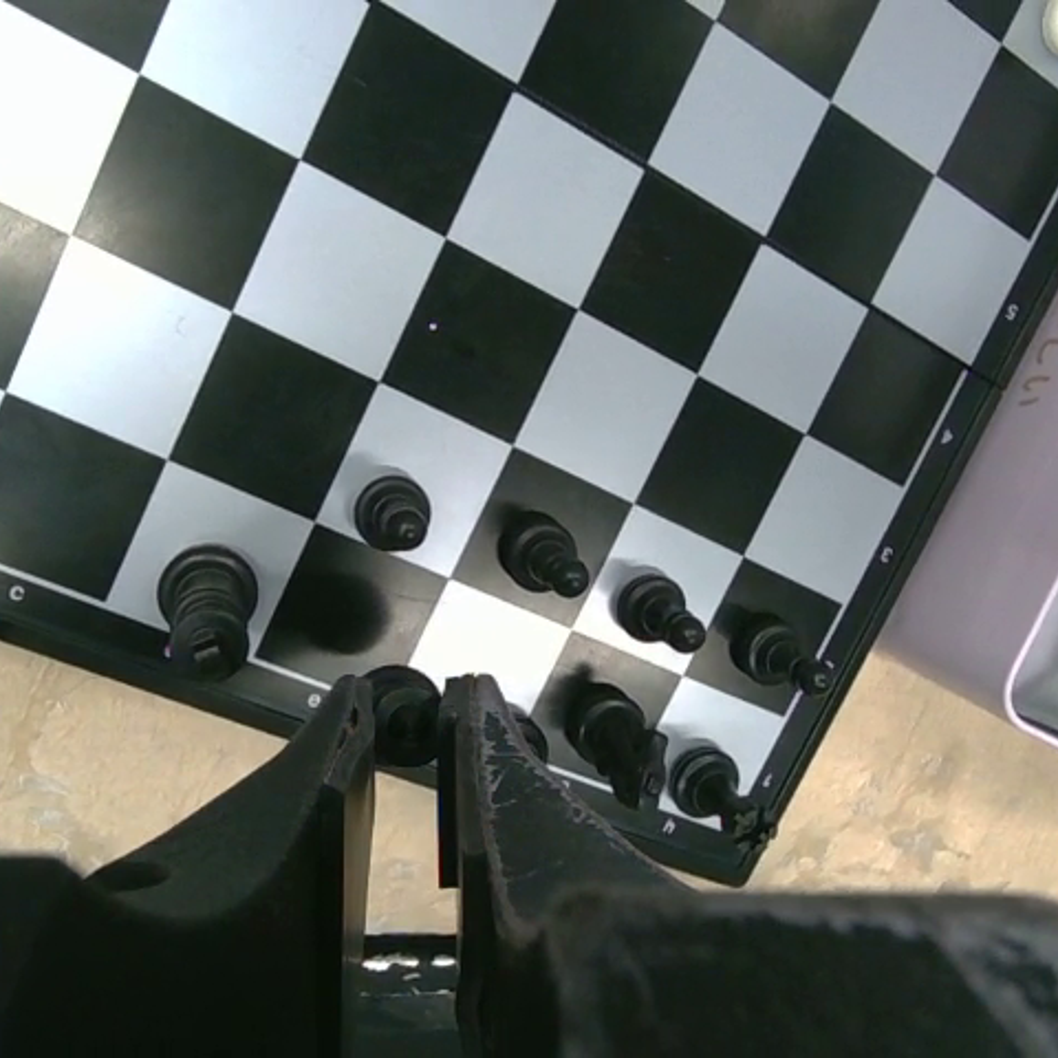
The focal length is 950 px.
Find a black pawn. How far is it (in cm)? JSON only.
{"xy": [541, 563], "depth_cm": 19.7}
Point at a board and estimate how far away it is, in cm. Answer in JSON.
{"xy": [587, 258], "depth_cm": 19.7}
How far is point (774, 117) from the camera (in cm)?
20.0
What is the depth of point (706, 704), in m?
0.228
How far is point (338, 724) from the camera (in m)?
0.117
